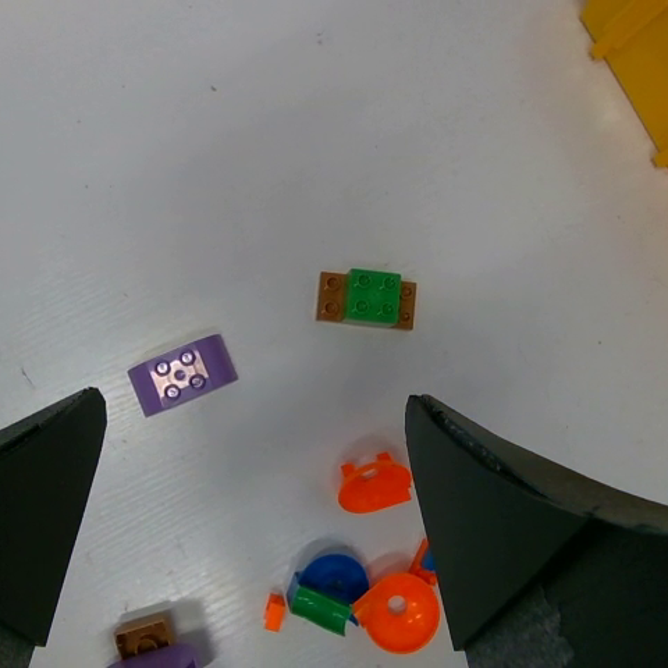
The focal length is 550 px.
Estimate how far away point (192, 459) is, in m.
0.345
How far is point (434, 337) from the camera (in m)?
0.360
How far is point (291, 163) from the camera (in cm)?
36.4
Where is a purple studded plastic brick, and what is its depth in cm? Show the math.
Position in the image: (183, 375)
Edge pixels: (137, 392), (228, 356)
Apparent span = √((228 − 137)² + (392 − 356)²) = 98 px
Real span ≈ 6.1 cm
Depth = focal length × real span / apparent span = 550 × 6.1 / 98 = 34.2 cm
